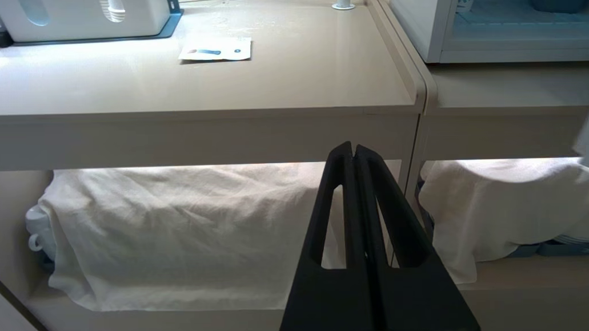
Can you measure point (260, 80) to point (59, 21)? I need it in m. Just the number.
0.442
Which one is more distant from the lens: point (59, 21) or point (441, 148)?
point (59, 21)
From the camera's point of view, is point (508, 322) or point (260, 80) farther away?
point (508, 322)
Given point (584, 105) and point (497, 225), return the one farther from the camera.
point (497, 225)
